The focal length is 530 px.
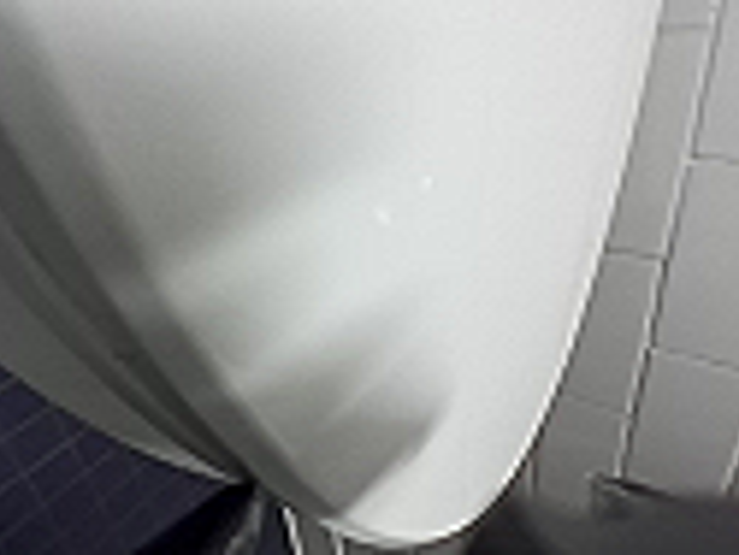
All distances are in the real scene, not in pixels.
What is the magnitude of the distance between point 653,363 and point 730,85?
0.218m

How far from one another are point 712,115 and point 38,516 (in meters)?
0.705

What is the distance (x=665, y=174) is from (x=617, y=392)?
0.200 m

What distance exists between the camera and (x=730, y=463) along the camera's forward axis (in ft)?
1.500

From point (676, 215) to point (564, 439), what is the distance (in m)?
0.250

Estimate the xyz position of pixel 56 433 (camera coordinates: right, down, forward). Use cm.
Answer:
(-33.6, 16.8, 53.8)

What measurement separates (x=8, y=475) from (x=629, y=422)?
23.76 inches

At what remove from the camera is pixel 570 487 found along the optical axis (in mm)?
560

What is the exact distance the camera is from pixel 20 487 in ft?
1.690

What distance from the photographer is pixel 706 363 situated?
1.413ft

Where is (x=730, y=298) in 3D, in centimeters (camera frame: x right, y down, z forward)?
(26.0, 1.5, 40.1)

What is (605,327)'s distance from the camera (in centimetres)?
46.2

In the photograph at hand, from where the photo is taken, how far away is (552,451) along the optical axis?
1.809 feet

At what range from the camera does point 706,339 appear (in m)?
0.423

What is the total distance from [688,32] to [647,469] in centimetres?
36.9

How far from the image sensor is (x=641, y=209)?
0.406 metres

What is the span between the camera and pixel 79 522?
0.581 meters

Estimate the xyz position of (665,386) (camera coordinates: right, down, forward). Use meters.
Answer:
(0.246, 0.092, 0.458)
